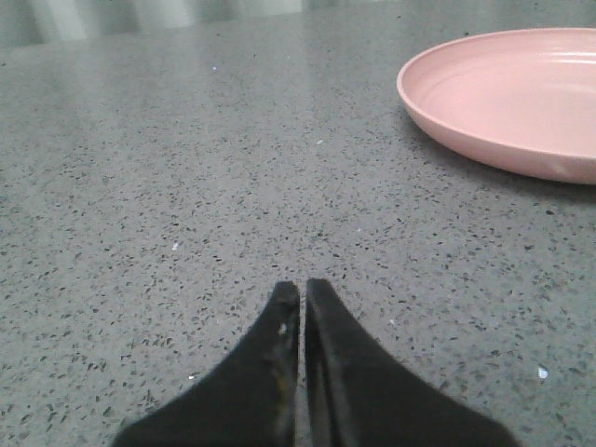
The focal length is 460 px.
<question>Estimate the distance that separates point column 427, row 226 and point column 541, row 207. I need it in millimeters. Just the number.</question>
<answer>55</answer>
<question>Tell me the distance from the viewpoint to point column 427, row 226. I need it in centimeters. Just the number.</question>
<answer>21.5</answer>
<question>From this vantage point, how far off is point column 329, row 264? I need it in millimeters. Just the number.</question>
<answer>200</answer>
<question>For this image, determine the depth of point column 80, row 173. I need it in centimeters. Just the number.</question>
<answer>29.3</answer>
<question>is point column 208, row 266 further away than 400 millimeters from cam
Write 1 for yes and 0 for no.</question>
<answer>0</answer>
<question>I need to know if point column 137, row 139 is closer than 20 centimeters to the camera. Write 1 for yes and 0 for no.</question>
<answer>0</answer>
